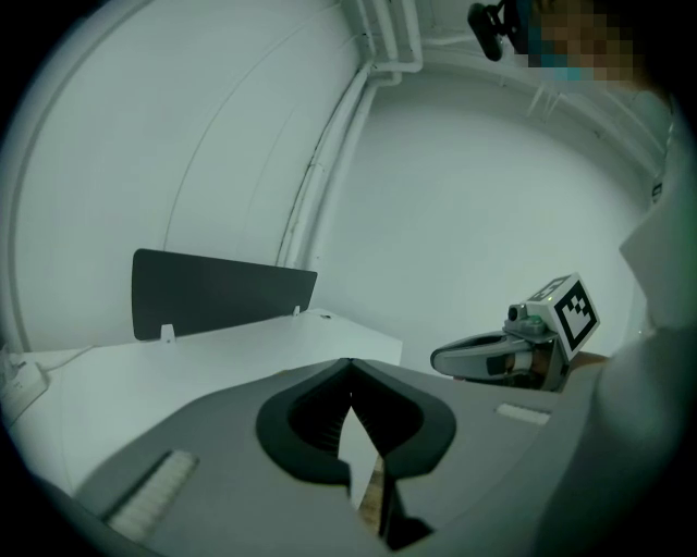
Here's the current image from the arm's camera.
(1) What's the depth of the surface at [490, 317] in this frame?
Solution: 78.5 cm
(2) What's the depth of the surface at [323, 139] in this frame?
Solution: 75.4 cm
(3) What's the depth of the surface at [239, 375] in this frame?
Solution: 33.6 cm
